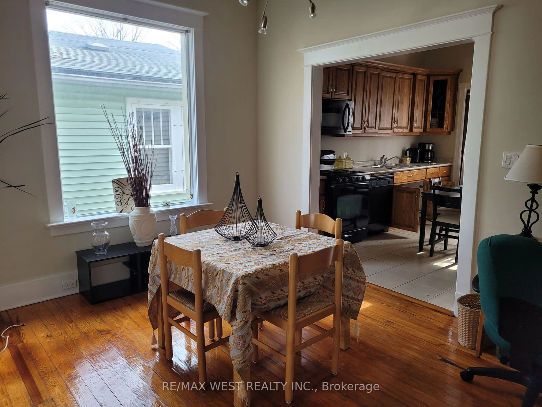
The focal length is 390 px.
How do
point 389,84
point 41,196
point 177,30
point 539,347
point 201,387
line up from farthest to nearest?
point 389,84 → point 177,30 → point 41,196 → point 201,387 → point 539,347

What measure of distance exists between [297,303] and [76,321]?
180 centimetres

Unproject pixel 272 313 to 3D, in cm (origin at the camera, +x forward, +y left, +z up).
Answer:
(210, -1, -59)

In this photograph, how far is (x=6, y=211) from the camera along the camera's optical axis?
10.0ft

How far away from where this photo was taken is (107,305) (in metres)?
3.23

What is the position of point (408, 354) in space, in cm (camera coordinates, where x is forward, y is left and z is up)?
(252, -88, -96)

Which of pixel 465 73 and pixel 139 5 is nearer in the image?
pixel 139 5

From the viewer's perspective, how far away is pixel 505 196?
8.84 ft

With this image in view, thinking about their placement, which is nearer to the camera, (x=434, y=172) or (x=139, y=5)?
(x=139, y=5)

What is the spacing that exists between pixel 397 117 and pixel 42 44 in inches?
181

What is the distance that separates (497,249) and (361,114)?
3.55 metres

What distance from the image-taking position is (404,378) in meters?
2.26

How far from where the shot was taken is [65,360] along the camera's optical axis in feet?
8.00

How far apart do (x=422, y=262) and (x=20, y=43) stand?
426cm

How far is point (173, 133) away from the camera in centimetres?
393

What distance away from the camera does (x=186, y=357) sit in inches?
97.5

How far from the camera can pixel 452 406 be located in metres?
2.03

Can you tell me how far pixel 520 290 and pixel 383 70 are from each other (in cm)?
408

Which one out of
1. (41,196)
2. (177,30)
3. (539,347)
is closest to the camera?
(539,347)

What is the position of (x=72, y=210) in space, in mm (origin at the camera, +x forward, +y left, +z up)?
(3375, 1703, -57)

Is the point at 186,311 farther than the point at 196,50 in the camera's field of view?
No

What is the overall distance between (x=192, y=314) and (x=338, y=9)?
287 centimetres

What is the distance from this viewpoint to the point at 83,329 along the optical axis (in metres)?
2.83
